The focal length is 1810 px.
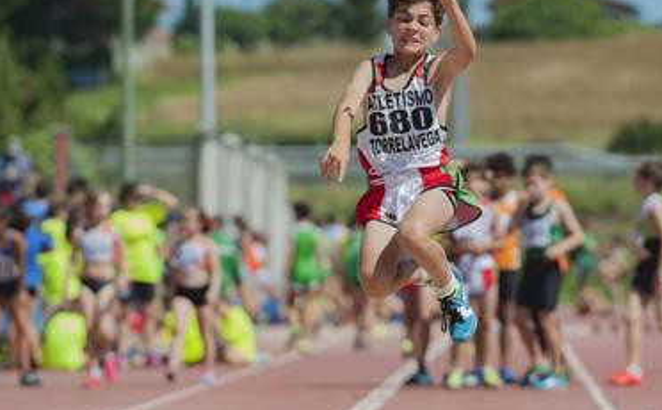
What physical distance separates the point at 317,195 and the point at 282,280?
20270mm

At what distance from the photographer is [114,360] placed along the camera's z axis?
19478 mm

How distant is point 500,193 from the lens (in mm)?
17515

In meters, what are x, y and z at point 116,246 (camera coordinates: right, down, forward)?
(-2.20, 0.43, 18.64)

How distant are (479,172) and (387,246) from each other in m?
8.34

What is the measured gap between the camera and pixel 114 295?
61.5ft

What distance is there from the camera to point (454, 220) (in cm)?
903

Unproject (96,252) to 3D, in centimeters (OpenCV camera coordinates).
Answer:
(-238, 48, 1854)

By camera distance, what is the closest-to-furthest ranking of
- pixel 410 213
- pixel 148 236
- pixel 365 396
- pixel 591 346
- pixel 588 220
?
1. pixel 410 213
2. pixel 365 396
3. pixel 148 236
4. pixel 591 346
5. pixel 588 220

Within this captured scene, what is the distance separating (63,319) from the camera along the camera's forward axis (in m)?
21.0

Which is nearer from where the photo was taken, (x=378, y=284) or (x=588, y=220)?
(x=378, y=284)

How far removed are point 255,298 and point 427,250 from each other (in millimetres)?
24306

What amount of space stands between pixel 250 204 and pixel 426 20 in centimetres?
3338

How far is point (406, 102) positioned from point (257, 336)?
21.9 meters

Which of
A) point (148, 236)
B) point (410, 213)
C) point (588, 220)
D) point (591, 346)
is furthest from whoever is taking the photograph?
point (588, 220)

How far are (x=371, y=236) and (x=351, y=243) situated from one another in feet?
60.8

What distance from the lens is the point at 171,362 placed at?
18.3 meters

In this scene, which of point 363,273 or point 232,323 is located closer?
point 363,273

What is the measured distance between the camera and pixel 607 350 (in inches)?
996

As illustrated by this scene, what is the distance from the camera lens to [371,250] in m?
8.87

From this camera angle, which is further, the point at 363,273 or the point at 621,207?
the point at 621,207

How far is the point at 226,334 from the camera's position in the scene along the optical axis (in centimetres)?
2243

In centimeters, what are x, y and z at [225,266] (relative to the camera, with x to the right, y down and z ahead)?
(-143, 83, 2458)
